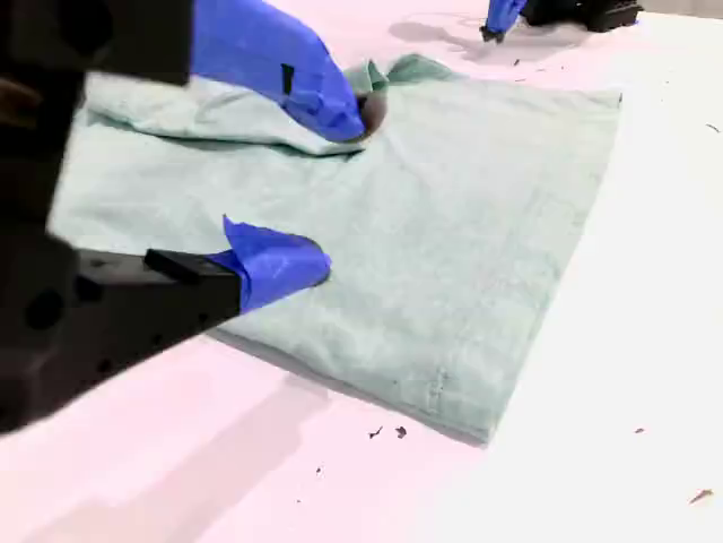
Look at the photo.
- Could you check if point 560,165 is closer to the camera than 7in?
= No
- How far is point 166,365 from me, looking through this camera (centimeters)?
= 15.3
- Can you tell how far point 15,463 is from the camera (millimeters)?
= 130
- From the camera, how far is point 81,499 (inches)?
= 4.9
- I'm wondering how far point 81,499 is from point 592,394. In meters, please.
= 0.139
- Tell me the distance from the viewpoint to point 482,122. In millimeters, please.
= 293
